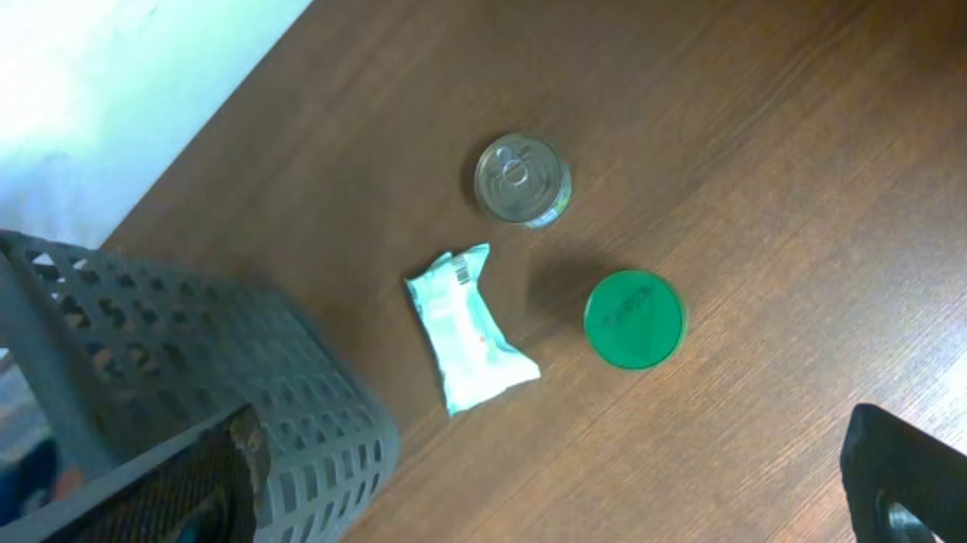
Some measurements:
> Suppose the picture is rotated 270 degrees clockwise. Is the green-lidded jar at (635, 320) then in the top or bottom half?
top
> For 'the gripper does not have the green-lidded jar on its ___ side' to be inaccurate in the camera view, which word goes in the blank, right or left?
right
